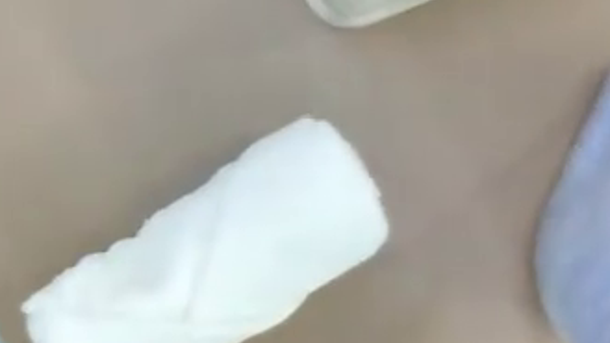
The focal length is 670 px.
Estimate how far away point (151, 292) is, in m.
0.348
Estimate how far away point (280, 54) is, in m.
0.408
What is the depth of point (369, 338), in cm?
41.6
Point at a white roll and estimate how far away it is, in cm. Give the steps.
Location: (223, 266)
Edges: (154, 218), (238, 342)
Size in pixels = sqrt((238 - 154)^2 + (342 - 218)^2) = 150 px
Physical size: about 8.2 cm
Depth = focal length * physical size / size in pixels = 670 * 8.2 / 150 = 36.6 cm
